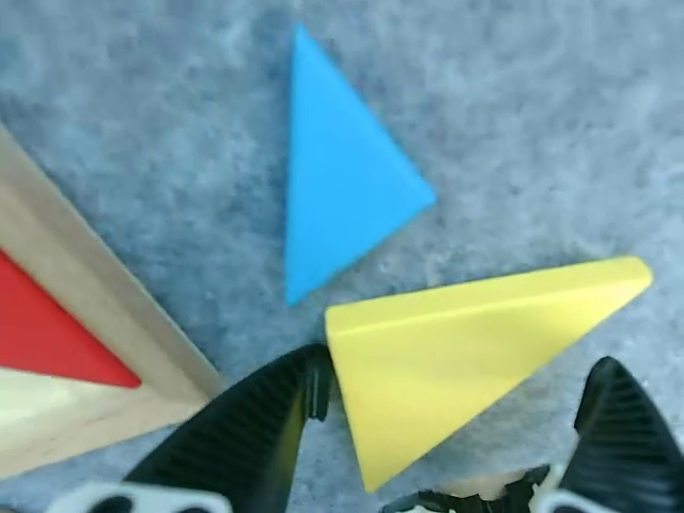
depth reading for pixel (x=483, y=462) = 6 in
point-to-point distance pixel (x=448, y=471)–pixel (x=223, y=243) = 4 in
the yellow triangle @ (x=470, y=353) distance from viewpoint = 4 in
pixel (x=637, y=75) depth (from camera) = 3 in
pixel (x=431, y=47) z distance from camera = 3 in
